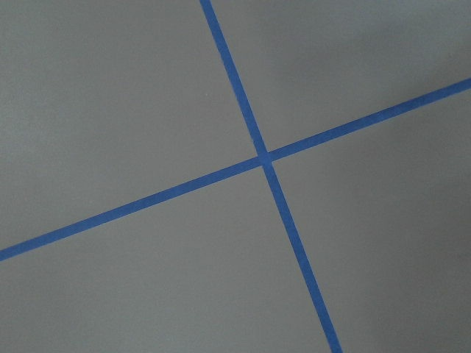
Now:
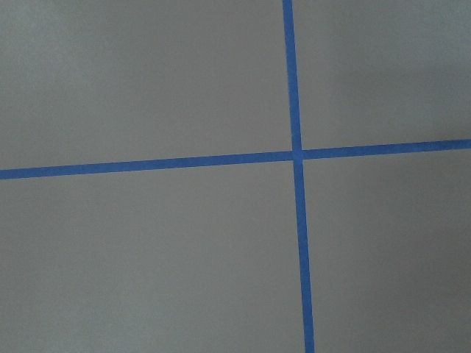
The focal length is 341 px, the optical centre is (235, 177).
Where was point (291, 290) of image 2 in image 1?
[300, 300]
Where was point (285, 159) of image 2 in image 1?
[253, 166]
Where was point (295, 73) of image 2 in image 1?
[237, 78]
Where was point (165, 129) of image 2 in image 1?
[122, 172]
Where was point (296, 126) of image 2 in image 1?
[255, 130]
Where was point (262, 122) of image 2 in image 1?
[219, 136]
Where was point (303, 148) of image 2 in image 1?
[268, 150]
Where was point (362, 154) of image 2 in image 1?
[330, 139]
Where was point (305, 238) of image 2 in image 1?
[299, 241]
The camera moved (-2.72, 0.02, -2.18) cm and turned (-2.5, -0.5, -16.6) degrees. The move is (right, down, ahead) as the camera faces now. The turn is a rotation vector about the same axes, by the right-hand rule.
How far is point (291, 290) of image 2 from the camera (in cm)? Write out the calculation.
Same point in image 1: (300, 300)
Lens distortion: small
With the camera's turn undone = (300, 300) rotated by (2.5, 0.5, 16.6) degrees = (267, 297)
Parallax in x = 267 - 291 = -24 px
Pixels from centre = 267 - 235 = 32 px
Depth = (focal length · move right - pixels from centre · move ahead) / parallax = (341 · (-2.72) - 32 · (-2.18)) / (-24) = (-927.52 - (-69.76)) / (-24) = -857.76 / (-24) = 35.7 cm
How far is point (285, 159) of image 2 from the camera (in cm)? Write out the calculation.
Same point in image 1: (253, 166)
Lens distortion: small
With the camera's turn undone = (253, 166) rotated by (2.5, 0.5, 16.6) degrees = (261, 157)
Parallax in x = 261 - 285 = -24 px
Pixels from centre = 261 - 235 = 26 px
Depth = (focal length · move right - pixels from centre · move ahead) / parallax = (341 · (-2.72) - 26 · (-2.18)) / (-24) = (-927.52 - (-56.68)) / (-24) = -870.84 / (-24) = 36.3 cm
